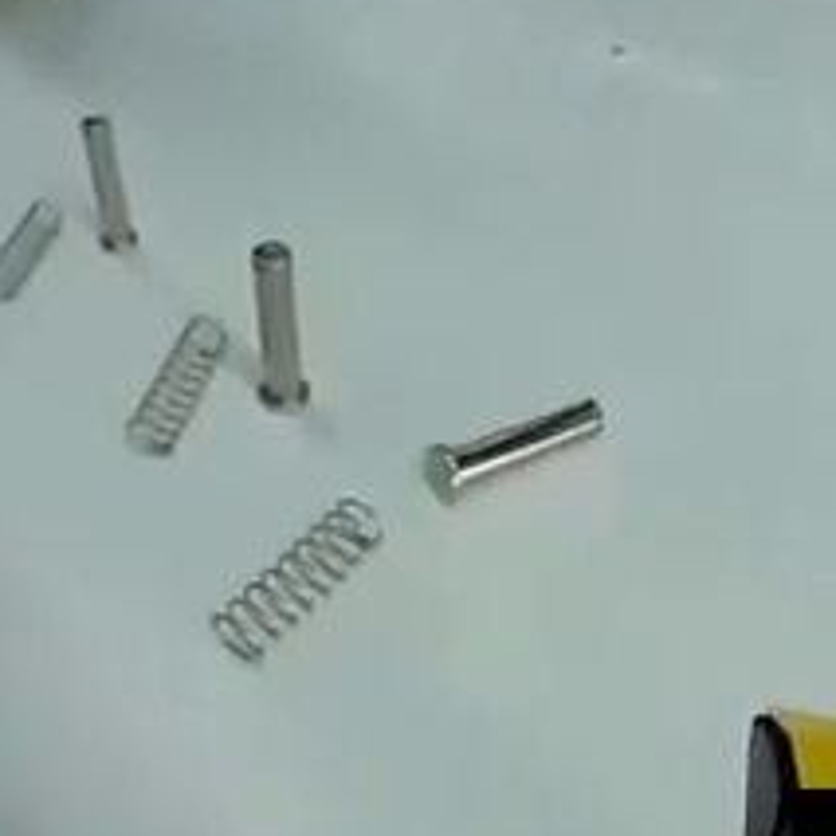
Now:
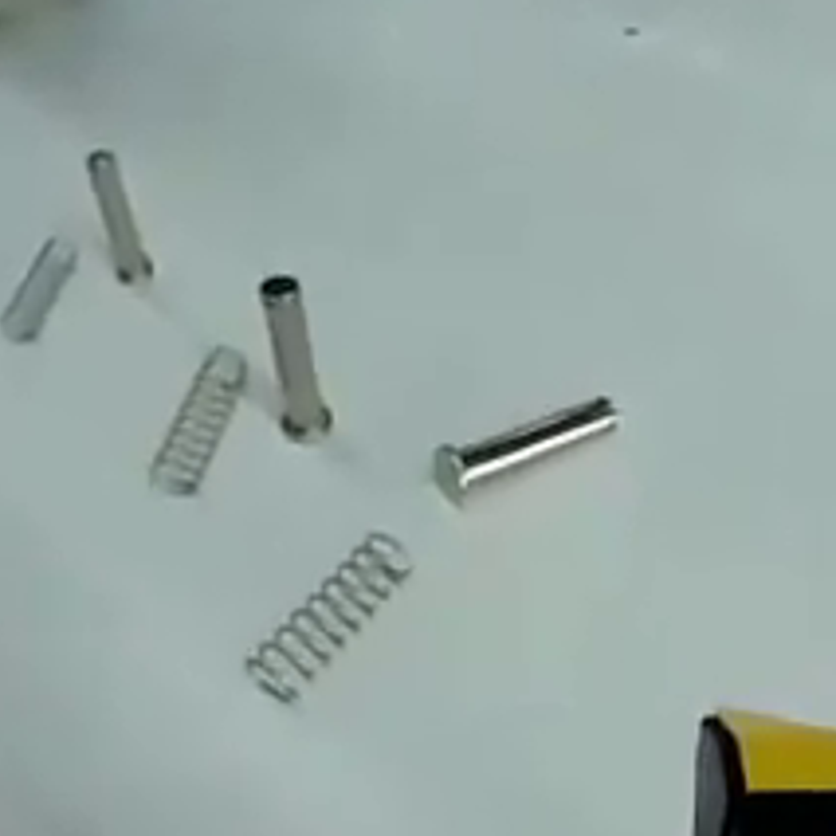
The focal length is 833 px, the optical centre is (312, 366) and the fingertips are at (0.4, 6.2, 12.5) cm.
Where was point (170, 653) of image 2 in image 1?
[135, 614]
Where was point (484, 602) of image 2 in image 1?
[466, 593]
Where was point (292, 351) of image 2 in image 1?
[277, 320]
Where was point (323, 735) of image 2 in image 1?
[289, 701]
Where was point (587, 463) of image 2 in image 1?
[573, 464]
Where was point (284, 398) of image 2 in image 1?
[264, 367]
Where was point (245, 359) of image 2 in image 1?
[226, 328]
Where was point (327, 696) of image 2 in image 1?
[292, 659]
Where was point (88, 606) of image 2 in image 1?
[55, 562]
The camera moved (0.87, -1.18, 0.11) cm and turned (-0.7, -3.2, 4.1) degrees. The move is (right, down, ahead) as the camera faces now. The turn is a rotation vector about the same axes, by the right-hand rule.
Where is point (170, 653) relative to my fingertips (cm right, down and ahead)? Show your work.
Match in image 1: (135, 614)
Lens distortion: too large to triangulate
Estimated depth ≈ 21.3 cm
Right of the camera ≈ -3.8 cm
Down from the camera ≈ 7.7 cm
From the fingertips = (right, down, depth) − fingertips = (-3.8, 7.7, 21.3) − (0.4, 6.2, 12.5) = (-4.2, 1.5, 8.8) cm
Is that point where the fingertips would close? no
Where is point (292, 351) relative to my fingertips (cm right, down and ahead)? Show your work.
Match in image 1: (277, 320)
Lens distortion: small
Without the rotation = (277, 320) rotated by (0.7, 3.2, -4.1) degrees = (320, 311)
Shift in y = 311 − 351 = -40 px
Pixels from centre = 311 − 366 = -55 px
Depth = (focal length × move down − pixels from centre × move ahead) ÷ shift = (833 × (-1.18) − (-55) × 0.11) ÷ (-40) = (-982.94 − (-6.05)) ÷ (-40) = -976.89 ÷ (-40) = 24.4 cm
Right of the camera = (x − centre x) × depth ÷ focal length = (292 − 312) × 24.4 ÷ 833 = -0.6 cm
Down from the camera = (y − centre y) × depth ÷ focal length = (351 − 366) × 24.4 ÷ 833 = -0.4 cm
From the fingertips = (right, down, depth) − fingertips = (-0.6, -0.4, 24.4) − (0.4, 6.2, 12.5) = (-1.0, -6.6, 11.9) cm
Is that point where the fingertips would close? no
